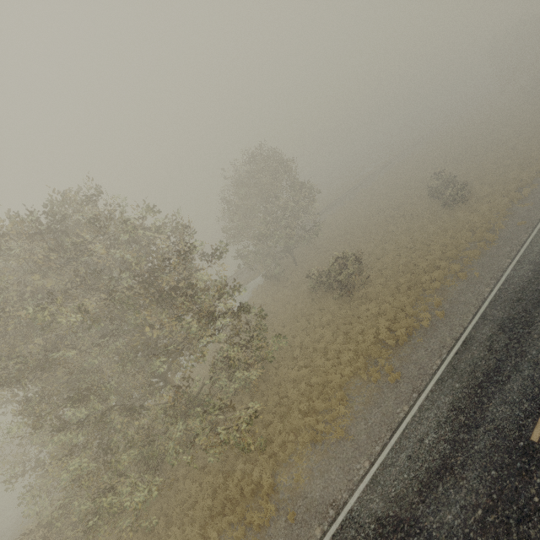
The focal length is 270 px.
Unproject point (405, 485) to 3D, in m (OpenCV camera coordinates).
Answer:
(4.81, 7.66, 9.59)

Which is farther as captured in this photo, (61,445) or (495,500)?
(61,445)

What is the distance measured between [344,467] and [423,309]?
391 inches

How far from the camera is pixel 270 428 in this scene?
46.6 ft

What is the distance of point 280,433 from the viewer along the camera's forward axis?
14422mm

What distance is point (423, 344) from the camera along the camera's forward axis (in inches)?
571

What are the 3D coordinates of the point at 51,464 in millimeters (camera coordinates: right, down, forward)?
(-9668, 8587, 11922)

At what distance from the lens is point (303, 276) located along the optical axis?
2878 centimetres

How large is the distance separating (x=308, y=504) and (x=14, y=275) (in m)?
14.7

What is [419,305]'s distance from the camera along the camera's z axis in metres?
17.1

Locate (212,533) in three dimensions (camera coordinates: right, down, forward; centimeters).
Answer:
(-240, 1093, 1120)

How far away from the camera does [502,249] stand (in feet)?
58.3

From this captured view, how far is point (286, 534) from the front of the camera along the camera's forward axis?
10289 mm

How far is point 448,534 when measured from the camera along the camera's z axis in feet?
26.5

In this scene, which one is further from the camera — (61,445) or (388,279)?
(388,279)

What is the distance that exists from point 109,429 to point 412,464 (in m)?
12.7

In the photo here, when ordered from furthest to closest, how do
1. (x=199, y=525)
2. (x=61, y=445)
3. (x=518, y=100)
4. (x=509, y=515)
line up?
1. (x=518, y=100)
2. (x=199, y=525)
3. (x=61, y=445)
4. (x=509, y=515)

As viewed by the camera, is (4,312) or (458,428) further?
(458,428)

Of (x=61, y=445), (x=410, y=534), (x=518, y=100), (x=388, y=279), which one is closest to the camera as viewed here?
(x=410, y=534)

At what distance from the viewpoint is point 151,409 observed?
12.3m

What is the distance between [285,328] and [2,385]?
1630cm
